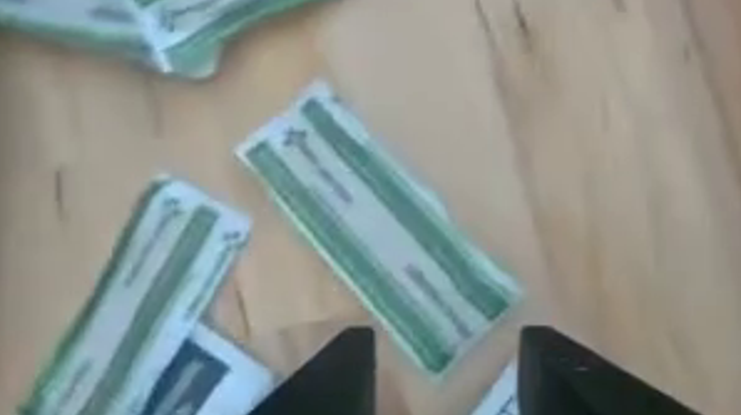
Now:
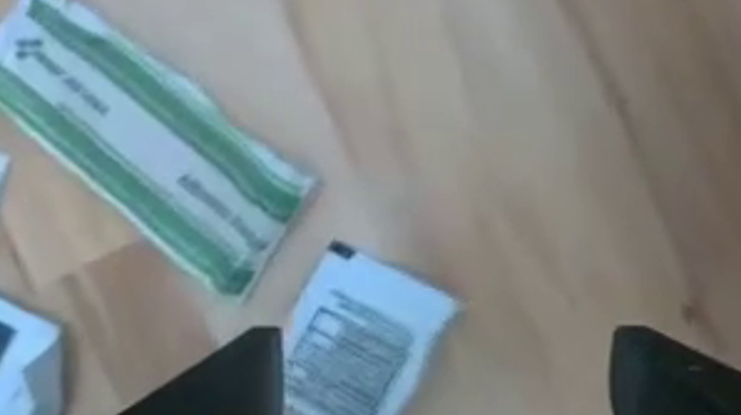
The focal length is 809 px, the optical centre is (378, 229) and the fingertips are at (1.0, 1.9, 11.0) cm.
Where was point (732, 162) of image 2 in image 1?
out of view
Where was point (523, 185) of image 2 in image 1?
[692, 327]
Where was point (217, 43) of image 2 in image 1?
[456, 166]
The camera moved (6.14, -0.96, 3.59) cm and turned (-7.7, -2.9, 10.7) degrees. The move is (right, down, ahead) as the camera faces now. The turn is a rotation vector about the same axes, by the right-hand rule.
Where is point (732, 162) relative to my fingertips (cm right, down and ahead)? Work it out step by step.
In image 1: out of view, so can't triangulate
Depth by eye ≈ 15.8 cm
Right of the camera = (x - centre x) · depth / focal length = (732 - 378) · 15.8 / 809 = 6.9 cm
Down from the camera = (y - centre y) · depth / focal length = (162 - 229) · 15.8 / 809 = -1.3 cm
From the fingertips = (right, down, depth) - fingertips = (6.9, -1.3, 15.8) - (1.0, 1.9, 11.0) = (5.9, -3.2, 4.8) cm
Between the fingers? no
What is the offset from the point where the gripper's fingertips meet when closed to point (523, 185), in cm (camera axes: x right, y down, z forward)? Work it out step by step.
In image 1: (692, 327)
Lens distortion: small
Corrected for the turn = (692, 327) rotated by (7.7, 2.9, -10.7) degrees = (742, 154)
Shift in x = 742 - 523 = 219 px
Pixels from centre = 742 - 378 = 364 px
Depth = (focal length · move right - pixels from centre · move ahead) / shift = (809 · 6.14 - 364 · 3.59) / 219 = (4967.26 - 1306.76) / 219 = 3660.5 / 219 = 16.7 cm
Right of the camera = (x - centre x) · depth / focal length = (523 - 378) · 16.7 / 809 = 3.0 cm
Down from the camera = (y - centre y) · depth / focal length = (185 - 229) · 16.7 / 809 = -0.9 cm
From the fingertips = (right, down, depth) - fingertips = (3.0, -0.9, 16.7) - (1.0, 1.9, 11.0) = (2.0, -2.8, 5.7) cm
Between the fingers? no
